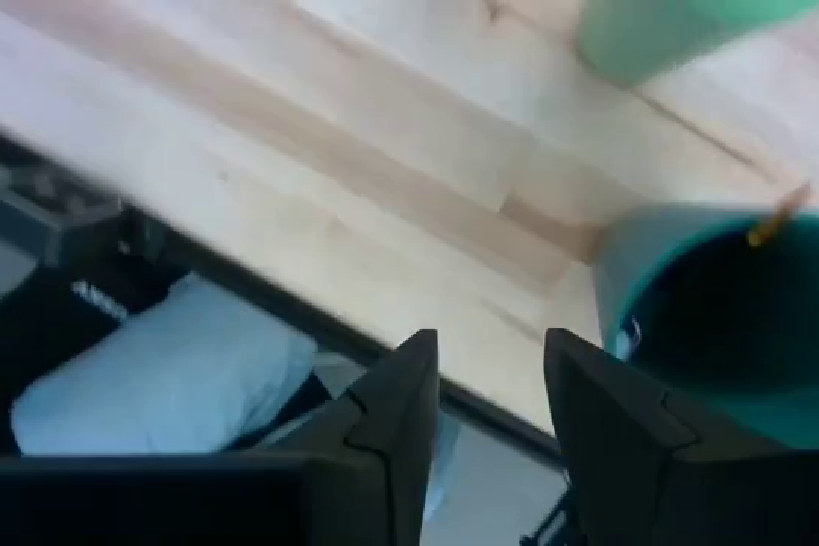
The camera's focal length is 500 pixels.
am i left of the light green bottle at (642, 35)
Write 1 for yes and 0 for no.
1

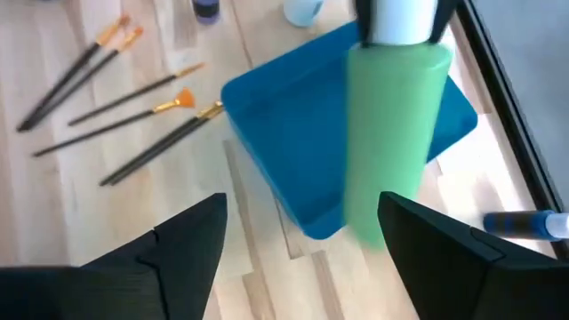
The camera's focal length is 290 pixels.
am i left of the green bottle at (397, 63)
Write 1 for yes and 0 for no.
1

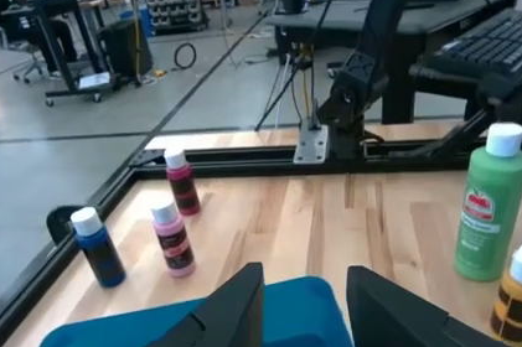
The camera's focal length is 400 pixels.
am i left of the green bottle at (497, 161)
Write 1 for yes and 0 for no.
1

